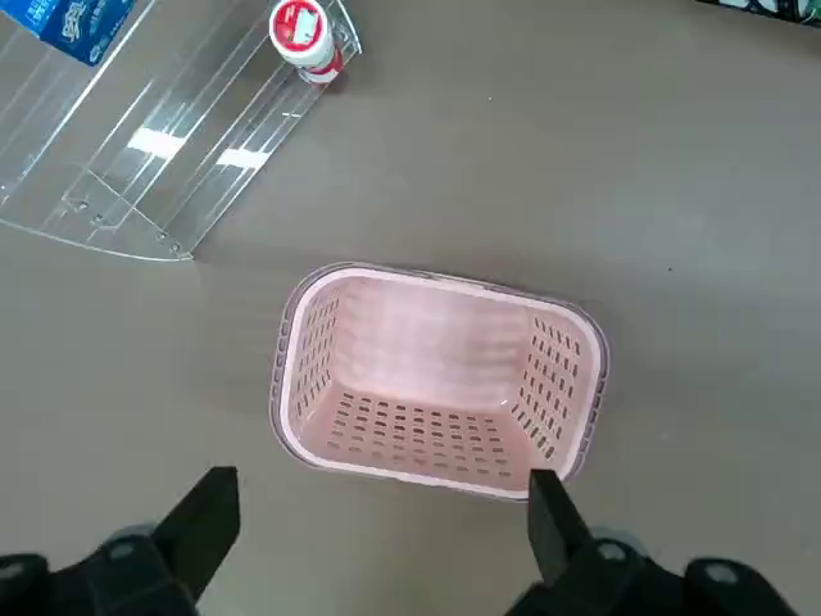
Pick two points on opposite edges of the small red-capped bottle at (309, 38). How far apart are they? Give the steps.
True size ~ 5.4 cm
Endpoints: (276, 49), (332, 32)
Size in pixels = sqrt((332 - 276)**2 + (49 - 32)**2) = 59 px
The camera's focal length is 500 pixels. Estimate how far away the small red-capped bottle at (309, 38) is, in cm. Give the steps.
Distance = focal length * true size / size in pixels = 500 * 5.4 / 59 = 45.8 cm
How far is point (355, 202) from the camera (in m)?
0.592
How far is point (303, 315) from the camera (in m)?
0.439
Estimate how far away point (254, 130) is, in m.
0.572
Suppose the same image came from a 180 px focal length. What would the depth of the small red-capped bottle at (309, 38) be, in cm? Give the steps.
Distance = focal length * true size / size in pixels = 180 * 5.4 / 59 = 16.5 cm
